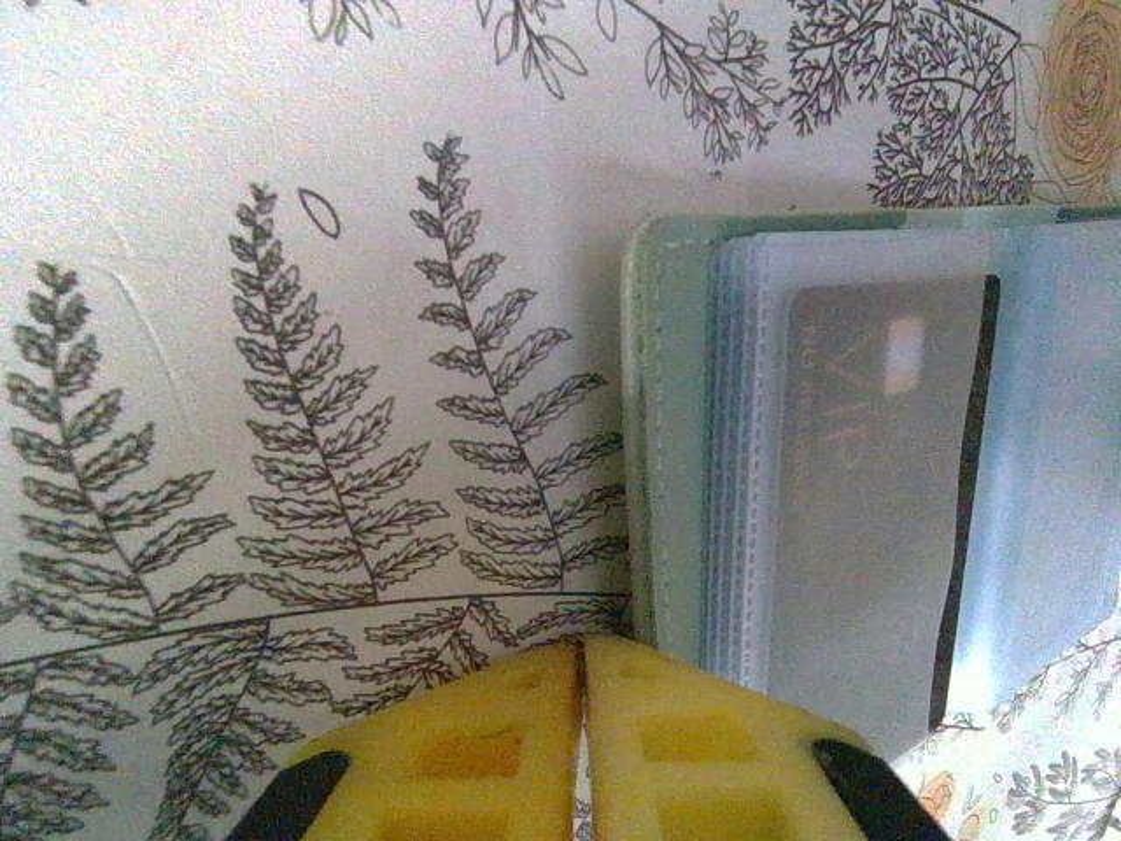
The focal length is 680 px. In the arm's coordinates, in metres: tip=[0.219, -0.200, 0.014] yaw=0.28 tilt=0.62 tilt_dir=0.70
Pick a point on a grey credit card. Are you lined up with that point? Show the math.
Grey credit card: at (881, 354)
Spot straight below the gripper: (574, 667)
Gap right in the picture ≈ 0.045 m
Gap up in the picture ≈ 0.040 m
Picture right, in the arm's axes = (cos(yaw), sin(yaw)) = (cos(0.28), sin(0.28)) = (0.961, 0.276)
Picture up, in the arm's axes = (-sin(yaw), cos(yaw)) = (-0.276, 0.961)
Move = gap right × picture right + gap up × picture up = 0.045 × (0.961, 0.276) + 0.040 × (-0.276, 0.961) = (0.032, 0.051) m
Target = tip + move = (0.219, -0.200) + (0.032, 0.051) = (0.251, -0.149) m
Distance to move = √(0.032² + 0.051²) = 0.060 m
Lined up (within 0.02 m)? 0.060 ≥ 0.02, so no
